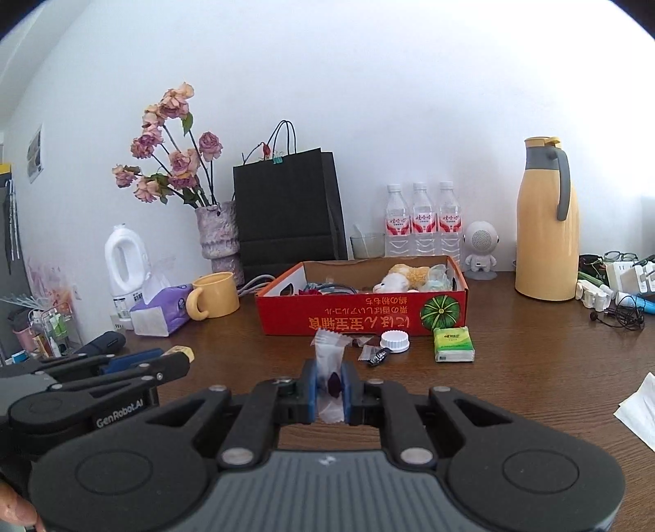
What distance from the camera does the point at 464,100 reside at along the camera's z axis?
22.79 inches

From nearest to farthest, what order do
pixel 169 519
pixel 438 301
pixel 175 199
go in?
pixel 169 519, pixel 438 301, pixel 175 199

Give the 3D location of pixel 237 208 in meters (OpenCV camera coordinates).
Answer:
(-0.233, -0.223, 0.735)

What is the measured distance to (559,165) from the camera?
0.363m

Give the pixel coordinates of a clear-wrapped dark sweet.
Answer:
(330, 370)

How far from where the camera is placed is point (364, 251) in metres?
0.737

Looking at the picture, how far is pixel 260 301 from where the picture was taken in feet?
1.598

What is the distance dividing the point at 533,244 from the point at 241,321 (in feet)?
1.926

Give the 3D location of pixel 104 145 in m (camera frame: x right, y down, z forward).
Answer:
(-0.997, -0.666, 0.952)

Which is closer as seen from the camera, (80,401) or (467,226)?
(80,401)

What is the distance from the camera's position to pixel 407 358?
38.9 cm

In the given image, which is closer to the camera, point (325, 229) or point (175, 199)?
point (325, 229)

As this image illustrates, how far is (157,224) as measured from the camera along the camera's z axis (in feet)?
3.163

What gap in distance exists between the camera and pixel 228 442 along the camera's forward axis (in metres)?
0.060

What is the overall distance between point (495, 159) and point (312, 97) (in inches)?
19.44

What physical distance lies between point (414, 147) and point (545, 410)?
64.1cm

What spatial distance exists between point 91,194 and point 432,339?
5.016 ft

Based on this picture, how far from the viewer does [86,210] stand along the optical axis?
1108 mm
